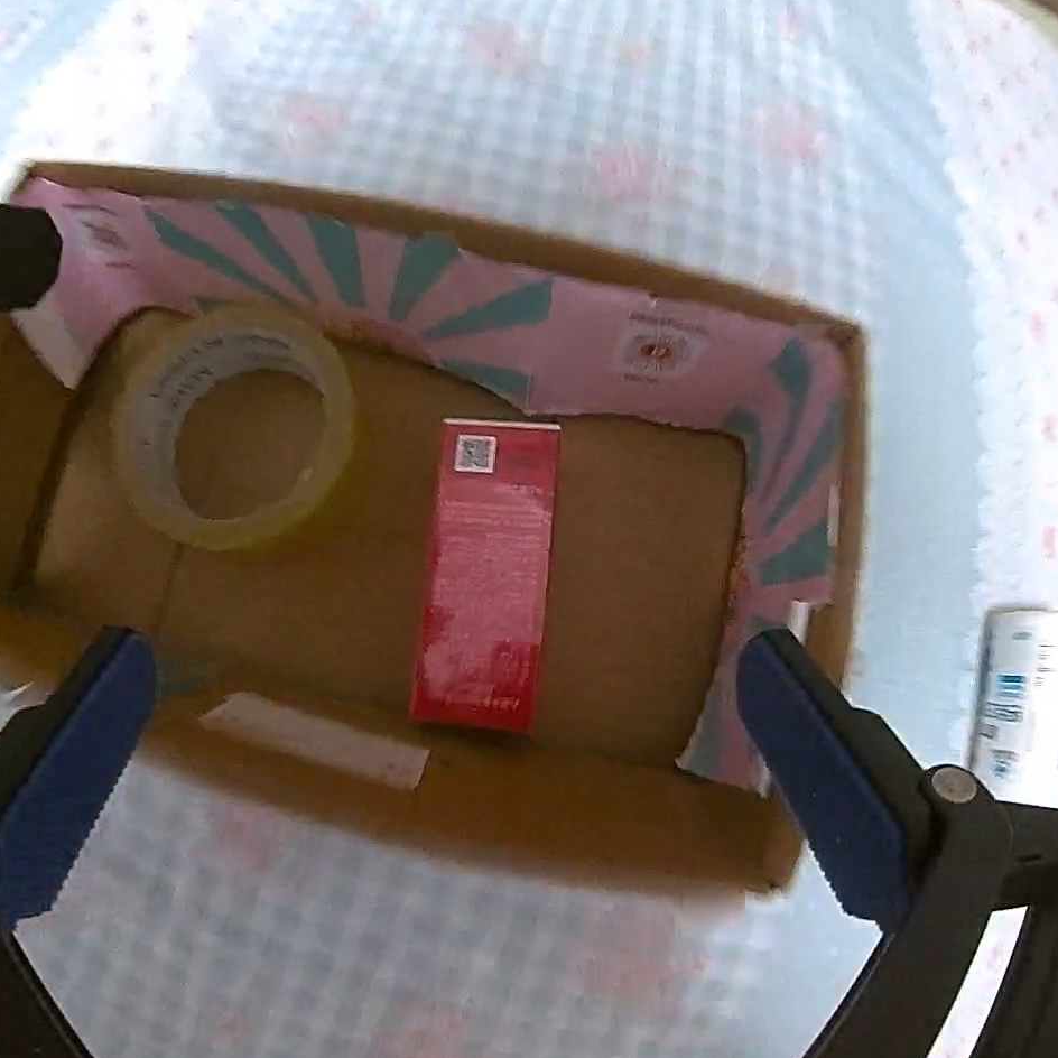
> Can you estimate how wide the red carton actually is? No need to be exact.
4 centimeters
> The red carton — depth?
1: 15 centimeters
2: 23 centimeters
2
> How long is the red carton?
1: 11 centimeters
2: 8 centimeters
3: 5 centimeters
1
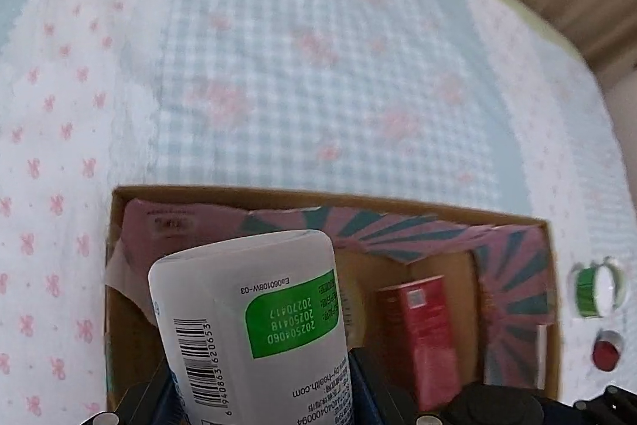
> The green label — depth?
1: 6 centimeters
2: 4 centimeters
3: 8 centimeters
3
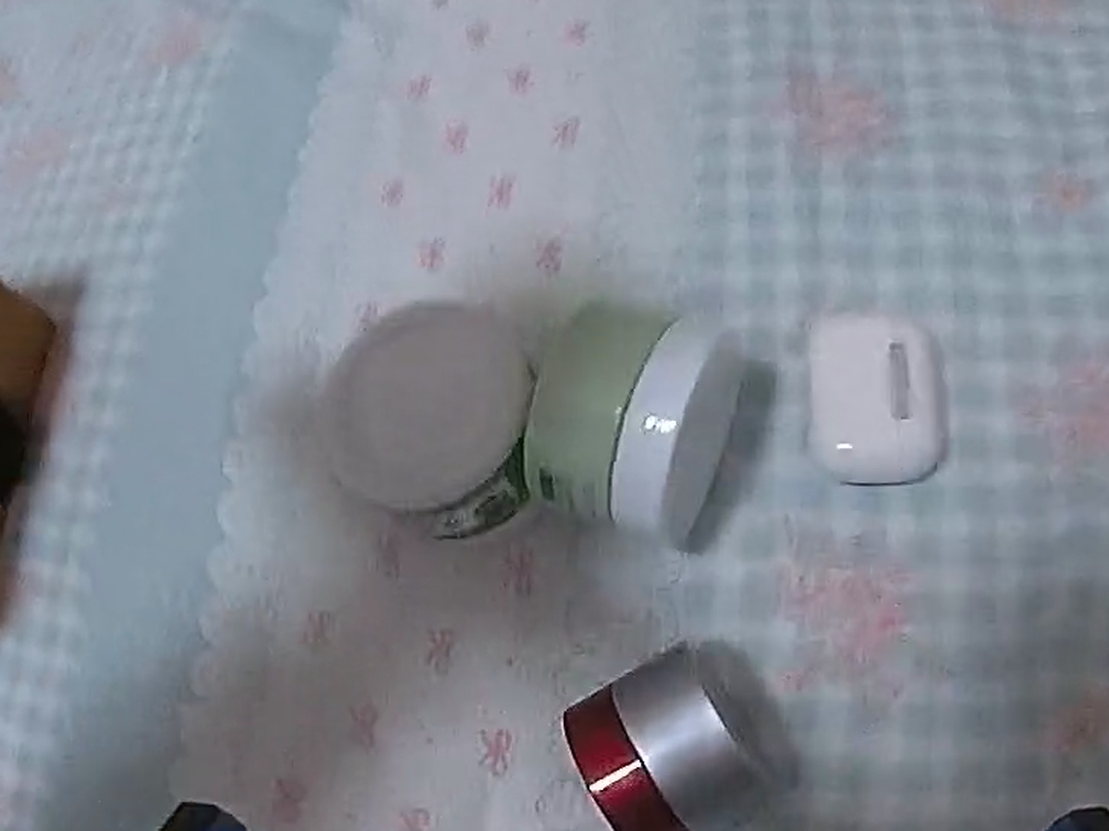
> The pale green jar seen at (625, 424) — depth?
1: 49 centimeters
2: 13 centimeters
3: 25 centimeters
3
